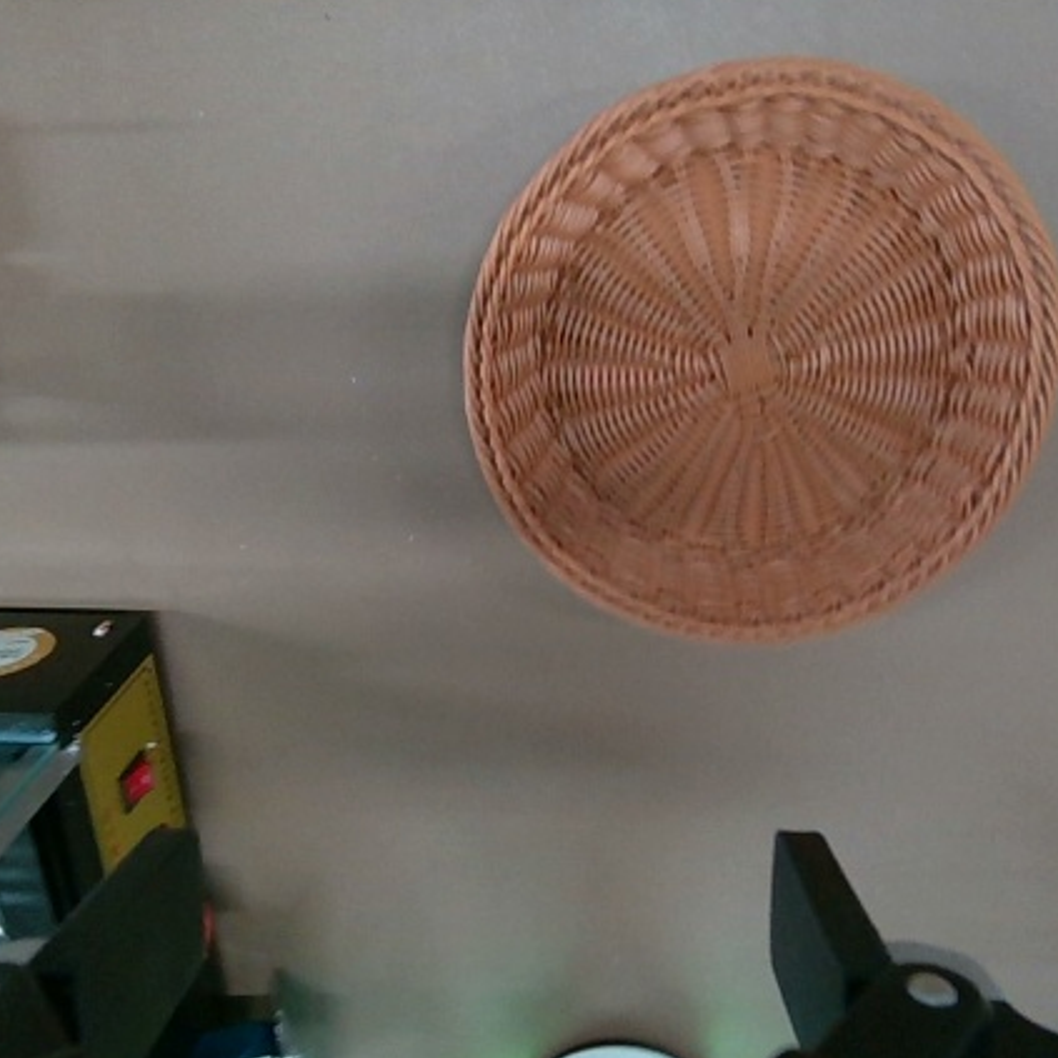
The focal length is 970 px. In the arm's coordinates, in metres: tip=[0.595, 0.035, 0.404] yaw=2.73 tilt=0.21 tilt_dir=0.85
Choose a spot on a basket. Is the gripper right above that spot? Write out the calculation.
Basket: pixel (766, 348)
Spot straight below the gripper: (584, 377)
Gap right in the image ≈ 0.095 m
Gap up in the image ≈ 0.017 m
Image right, in the arm's axes = (cos(yaw), sin(yaw)) = (cos(2.73), sin(2.73)) = (-0.916, 0.400)
Image up, in the arm's axes = (-sin(yaw), cos(yaw)) = (-0.400, -0.916)
Move = gap right · image right + gap up · image up = 0.095 · (-0.916, 0.400) + 0.017 · (-0.400, -0.916) = (-0.094, 0.022) m
Goal = tip + move = (0.595, 0.035) + (-0.094, 0.022) = (0.501, 0.057) m
Length of the move = √((-0.094)² + 0.022²) = 0.097 m
Lined up (within 0.02 m)? 0.097 ≥ 0.02, so no
